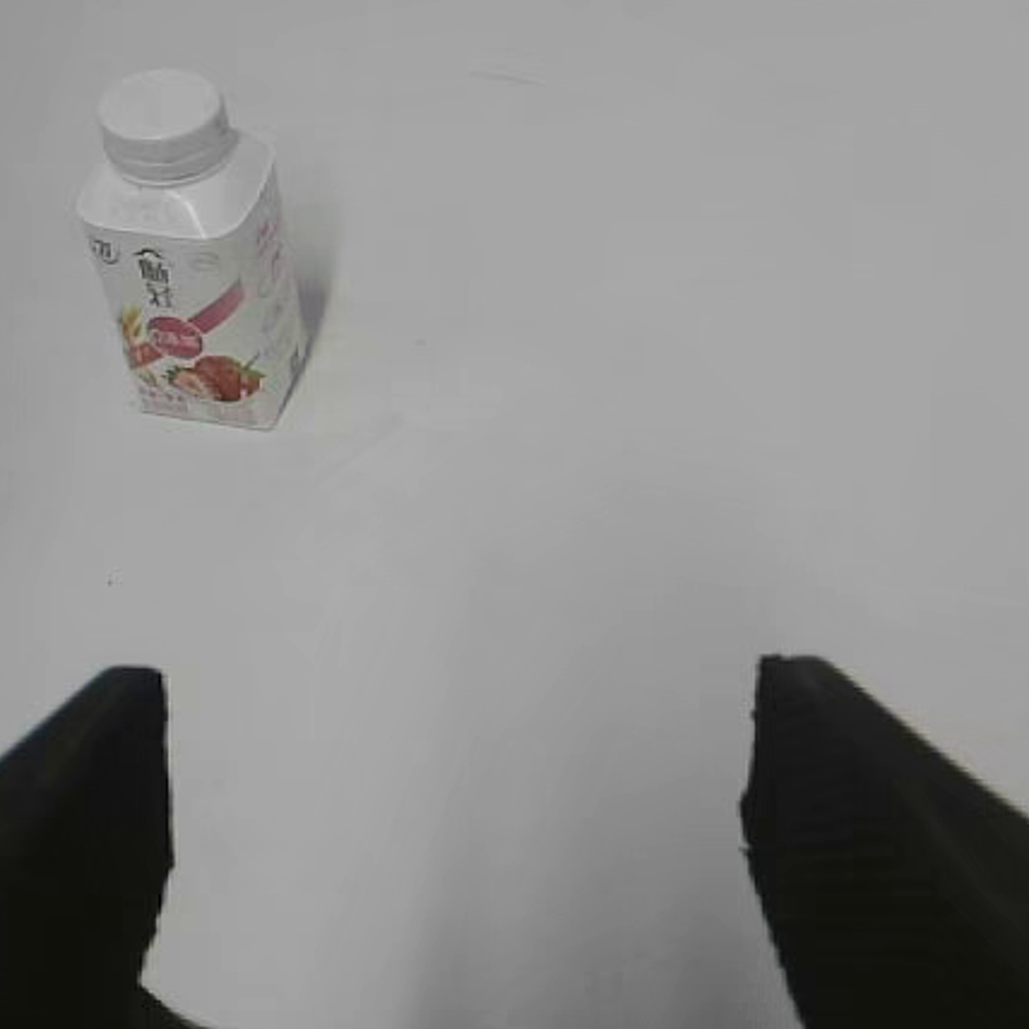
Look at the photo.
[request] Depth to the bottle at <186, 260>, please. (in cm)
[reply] 37.7cm
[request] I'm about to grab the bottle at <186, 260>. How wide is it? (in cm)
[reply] 6.2cm
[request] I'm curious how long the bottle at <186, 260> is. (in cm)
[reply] 13.0cm
